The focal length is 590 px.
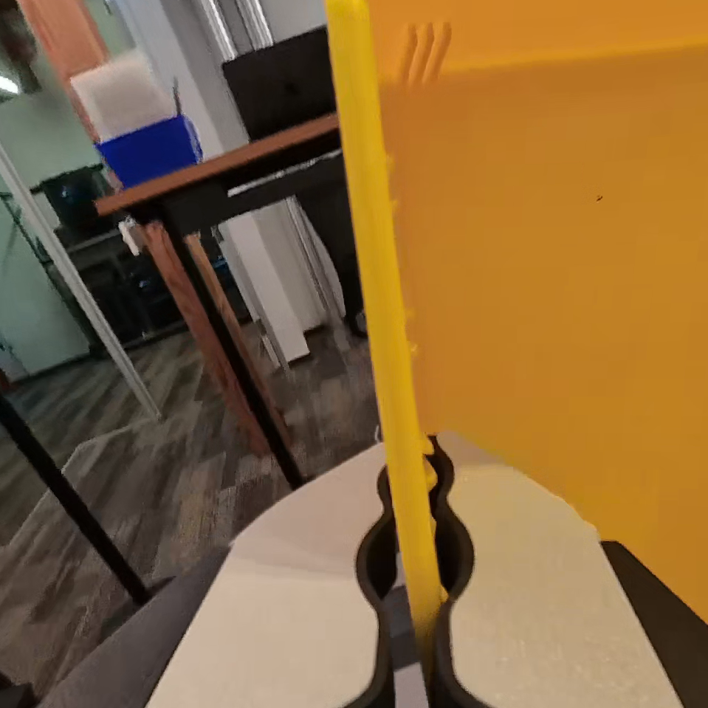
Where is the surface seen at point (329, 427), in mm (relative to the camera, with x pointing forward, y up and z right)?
(3002, -392, -111)

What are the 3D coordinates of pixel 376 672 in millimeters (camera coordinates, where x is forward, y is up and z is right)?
(66, -39, 3)

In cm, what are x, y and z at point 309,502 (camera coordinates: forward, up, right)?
(10.2, -2.6, -0.7)

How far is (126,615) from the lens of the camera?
191.3cm

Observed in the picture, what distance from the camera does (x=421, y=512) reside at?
87 mm

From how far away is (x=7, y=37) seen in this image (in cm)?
414.8

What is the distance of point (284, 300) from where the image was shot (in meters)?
4.116

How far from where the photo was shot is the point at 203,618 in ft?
0.253

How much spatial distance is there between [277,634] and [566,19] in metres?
0.149

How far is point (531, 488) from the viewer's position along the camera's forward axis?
3.97 inches

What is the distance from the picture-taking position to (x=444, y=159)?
0.520ft

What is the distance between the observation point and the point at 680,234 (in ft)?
0.522

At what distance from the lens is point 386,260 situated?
0.263ft

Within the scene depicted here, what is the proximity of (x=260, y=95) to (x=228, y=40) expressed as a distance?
2691 millimetres
